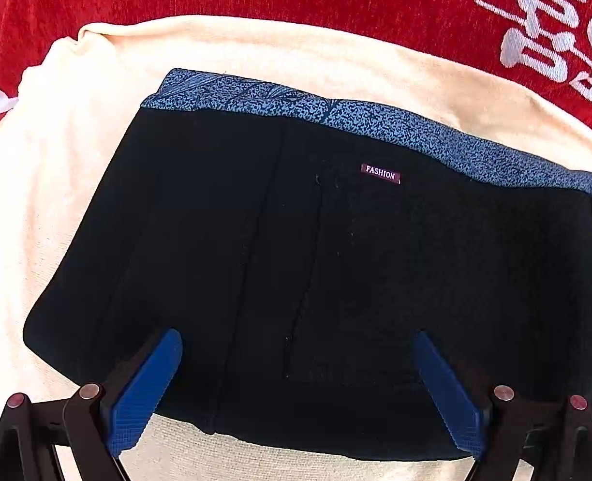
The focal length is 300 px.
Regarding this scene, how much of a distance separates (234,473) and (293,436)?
0.066 meters

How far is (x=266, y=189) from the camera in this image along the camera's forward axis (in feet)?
0.706

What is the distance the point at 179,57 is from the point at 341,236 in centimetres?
28.6

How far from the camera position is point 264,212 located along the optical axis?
8.16 inches

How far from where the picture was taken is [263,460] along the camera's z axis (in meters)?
0.158

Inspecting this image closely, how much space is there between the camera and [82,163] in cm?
23.6

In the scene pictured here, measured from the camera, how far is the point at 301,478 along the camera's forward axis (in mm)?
154

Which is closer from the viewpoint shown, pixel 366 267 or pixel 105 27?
pixel 366 267

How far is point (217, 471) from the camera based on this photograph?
154mm

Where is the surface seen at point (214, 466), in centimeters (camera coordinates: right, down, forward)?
(-5.6, 15.5, 15.5)

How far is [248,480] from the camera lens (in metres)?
0.153

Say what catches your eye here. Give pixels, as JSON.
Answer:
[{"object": "small FASHION label", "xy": [381, 173]}, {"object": "cream cloth", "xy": [28, 185]}, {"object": "blue patterned waistband", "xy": [343, 118]}, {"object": "black pants", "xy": [318, 283]}]

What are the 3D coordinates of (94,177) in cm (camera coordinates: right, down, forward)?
(-19.3, -6.0, 23.2)

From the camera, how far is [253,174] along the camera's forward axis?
221mm

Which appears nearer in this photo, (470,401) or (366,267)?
(470,401)

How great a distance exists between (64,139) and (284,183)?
0.861 feet

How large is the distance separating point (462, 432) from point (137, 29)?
1.597 ft

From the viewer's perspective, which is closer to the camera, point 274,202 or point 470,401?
point 470,401
